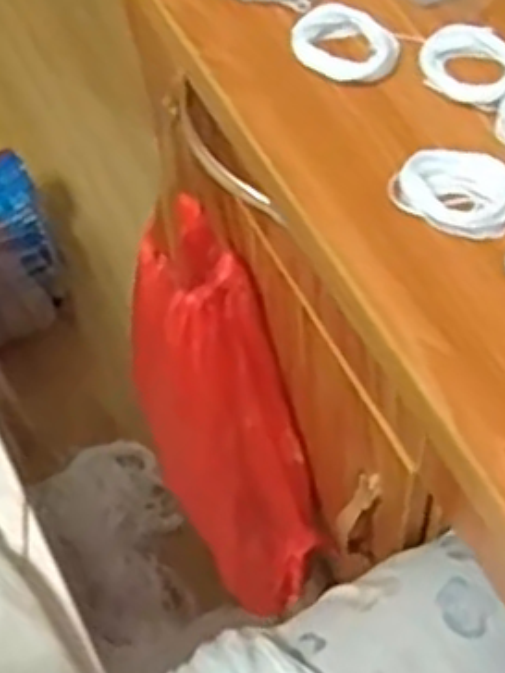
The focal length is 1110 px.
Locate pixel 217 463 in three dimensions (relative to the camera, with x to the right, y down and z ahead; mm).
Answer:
(-21, 77, 698)

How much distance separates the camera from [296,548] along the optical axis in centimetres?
79.4

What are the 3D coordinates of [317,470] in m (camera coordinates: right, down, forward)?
(0.043, 0.086, 0.731)

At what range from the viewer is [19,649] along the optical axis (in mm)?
583

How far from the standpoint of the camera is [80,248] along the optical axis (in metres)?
1.287

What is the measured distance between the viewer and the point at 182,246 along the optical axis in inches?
23.76

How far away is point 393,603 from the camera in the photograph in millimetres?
514

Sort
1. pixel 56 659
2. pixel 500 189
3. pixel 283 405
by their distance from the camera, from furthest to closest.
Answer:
pixel 283 405 → pixel 56 659 → pixel 500 189

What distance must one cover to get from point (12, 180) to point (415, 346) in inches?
35.90

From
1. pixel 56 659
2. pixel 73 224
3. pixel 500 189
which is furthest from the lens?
pixel 73 224

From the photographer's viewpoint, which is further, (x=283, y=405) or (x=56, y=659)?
(x=283, y=405)

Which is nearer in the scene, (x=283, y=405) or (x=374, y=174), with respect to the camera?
(x=374, y=174)

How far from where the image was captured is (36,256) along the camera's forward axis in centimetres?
111.1

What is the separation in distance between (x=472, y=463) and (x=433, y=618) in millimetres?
225

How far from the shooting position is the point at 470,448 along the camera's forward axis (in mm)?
295

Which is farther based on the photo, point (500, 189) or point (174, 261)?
point (174, 261)

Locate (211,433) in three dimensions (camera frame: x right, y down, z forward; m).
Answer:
(-0.024, 0.057, 0.677)

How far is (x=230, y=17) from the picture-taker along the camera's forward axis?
1.208 feet

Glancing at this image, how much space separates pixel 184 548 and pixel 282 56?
2.455 ft

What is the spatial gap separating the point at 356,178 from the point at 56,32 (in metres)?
1.064

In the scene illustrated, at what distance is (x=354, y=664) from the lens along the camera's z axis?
1.603ft

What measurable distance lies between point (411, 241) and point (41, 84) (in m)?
1.046

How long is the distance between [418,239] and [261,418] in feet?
1.203
